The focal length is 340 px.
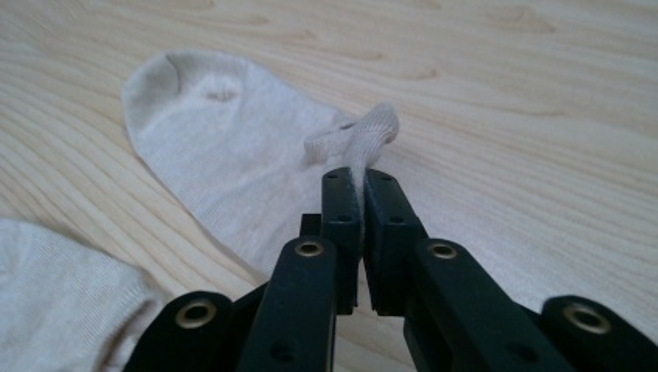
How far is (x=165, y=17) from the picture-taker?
239mm

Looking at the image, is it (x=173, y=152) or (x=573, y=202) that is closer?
(x=573, y=202)

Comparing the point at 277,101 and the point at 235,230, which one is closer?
the point at 235,230

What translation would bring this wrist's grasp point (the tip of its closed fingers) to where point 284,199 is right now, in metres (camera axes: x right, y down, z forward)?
(-0.028, -0.001, 0.035)

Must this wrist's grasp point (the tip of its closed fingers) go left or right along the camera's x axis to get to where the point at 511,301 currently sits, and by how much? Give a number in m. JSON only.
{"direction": "right", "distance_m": 0.022}

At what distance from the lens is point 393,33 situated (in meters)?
0.205

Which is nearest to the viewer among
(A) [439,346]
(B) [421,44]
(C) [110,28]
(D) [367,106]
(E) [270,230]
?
(A) [439,346]

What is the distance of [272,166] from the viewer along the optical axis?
0.162 meters

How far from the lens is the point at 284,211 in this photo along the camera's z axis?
0.143 meters

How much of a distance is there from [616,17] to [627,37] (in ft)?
0.060

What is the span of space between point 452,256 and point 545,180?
0.347ft

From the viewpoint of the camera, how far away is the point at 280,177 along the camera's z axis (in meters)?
0.156

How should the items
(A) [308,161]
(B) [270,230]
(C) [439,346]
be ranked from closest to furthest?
(C) [439,346], (B) [270,230], (A) [308,161]

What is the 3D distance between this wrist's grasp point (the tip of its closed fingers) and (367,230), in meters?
0.021

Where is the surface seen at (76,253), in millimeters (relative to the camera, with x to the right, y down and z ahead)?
(-111, 30, 147)

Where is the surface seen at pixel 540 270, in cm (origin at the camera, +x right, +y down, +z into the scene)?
(8.1, 3.2, 12.8)

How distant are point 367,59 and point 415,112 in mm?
48

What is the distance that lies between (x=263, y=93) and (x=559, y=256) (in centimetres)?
15.5

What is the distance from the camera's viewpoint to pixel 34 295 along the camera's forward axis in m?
0.142

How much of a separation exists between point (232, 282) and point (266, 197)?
3.8 cm

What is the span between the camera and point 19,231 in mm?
156

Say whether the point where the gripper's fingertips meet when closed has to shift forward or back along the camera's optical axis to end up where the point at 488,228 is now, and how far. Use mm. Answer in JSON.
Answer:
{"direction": "forward", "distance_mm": 26}

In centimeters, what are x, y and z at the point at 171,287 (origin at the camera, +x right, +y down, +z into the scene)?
(-6.5, 4.2, 13.9)

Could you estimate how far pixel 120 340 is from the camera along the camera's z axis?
12.6 centimetres

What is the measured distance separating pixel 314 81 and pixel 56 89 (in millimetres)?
165

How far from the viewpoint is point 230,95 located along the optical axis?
18.5 cm

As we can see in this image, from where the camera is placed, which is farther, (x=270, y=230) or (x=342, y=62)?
(x=342, y=62)
